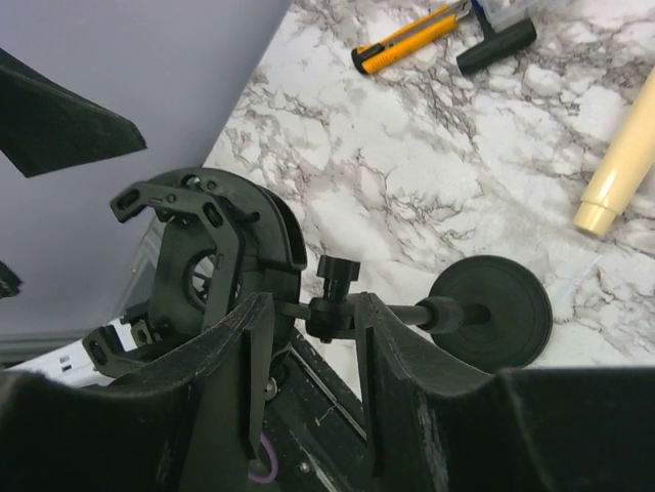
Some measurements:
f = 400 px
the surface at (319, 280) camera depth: 48.5 centimetres.
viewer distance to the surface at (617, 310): 31.9 centimetres.
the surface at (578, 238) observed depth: 34.1 centimetres.
